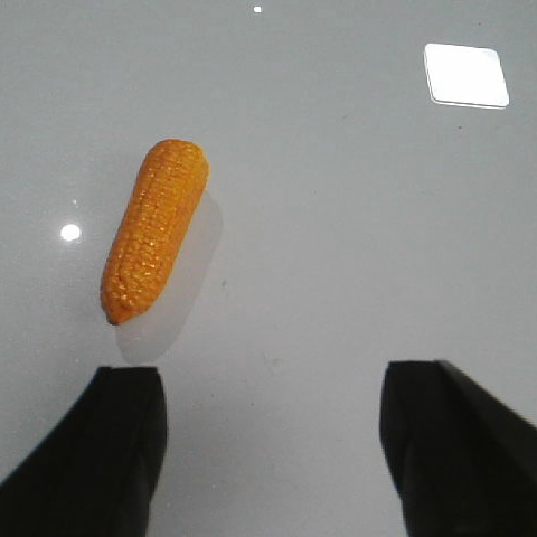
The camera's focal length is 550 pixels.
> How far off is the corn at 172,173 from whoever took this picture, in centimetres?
35.8cm
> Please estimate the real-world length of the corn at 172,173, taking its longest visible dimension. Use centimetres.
13.0cm
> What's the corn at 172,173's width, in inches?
1.5in
